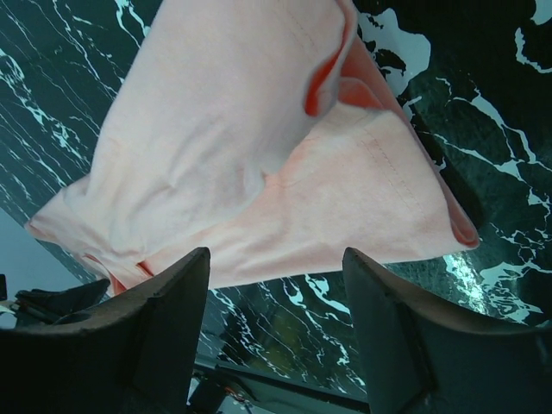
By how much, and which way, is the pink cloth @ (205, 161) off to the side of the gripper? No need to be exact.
Left: 5cm.
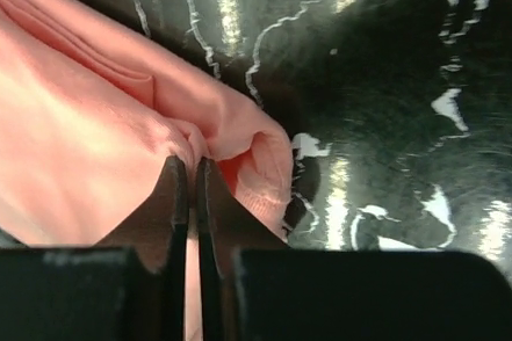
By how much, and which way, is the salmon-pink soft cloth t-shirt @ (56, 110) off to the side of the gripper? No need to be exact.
Left: 5cm.
